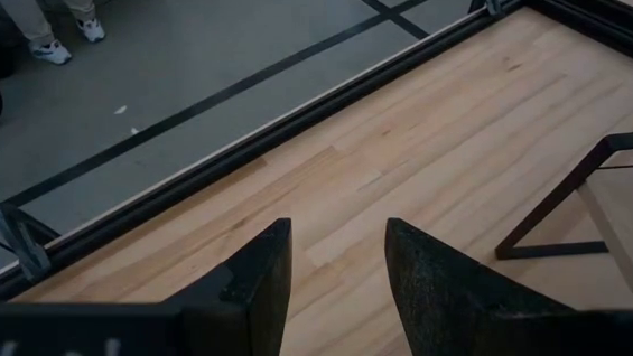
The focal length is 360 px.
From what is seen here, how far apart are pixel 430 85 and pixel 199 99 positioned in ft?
4.966

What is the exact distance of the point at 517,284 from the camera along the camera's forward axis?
0.067 meters

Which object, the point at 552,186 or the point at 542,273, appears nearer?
the point at 542,273

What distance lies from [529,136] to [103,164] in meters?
1.665

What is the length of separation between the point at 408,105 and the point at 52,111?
6.510 feet

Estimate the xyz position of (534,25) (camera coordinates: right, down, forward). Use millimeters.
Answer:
(340, -238, 563)

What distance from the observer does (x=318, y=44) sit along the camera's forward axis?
6.580ft

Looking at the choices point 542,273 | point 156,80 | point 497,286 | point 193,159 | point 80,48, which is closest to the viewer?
point 497,286

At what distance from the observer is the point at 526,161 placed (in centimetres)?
42.1

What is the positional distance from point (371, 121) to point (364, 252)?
0.180 m

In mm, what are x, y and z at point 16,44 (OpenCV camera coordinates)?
(-1807, -806, 2130)

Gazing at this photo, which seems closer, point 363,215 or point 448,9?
point 363,215

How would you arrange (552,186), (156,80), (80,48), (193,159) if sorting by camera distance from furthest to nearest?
(80,48) → (156,80) → (193,159) → (552,186)

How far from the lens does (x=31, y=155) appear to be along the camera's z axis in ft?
5.398

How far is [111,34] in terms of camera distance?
214.9 centimetres

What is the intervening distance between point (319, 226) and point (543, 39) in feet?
1.485

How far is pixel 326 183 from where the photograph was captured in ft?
1.379

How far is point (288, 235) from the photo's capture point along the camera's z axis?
9.5 cm

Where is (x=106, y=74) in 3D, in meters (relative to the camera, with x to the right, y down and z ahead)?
(-1.138, -0.563, 1.936)

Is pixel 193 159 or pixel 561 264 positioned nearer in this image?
pixel 561 264

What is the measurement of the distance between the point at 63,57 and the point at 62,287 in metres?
2.152

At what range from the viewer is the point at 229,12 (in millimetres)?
2221

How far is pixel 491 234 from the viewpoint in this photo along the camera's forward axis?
373mm
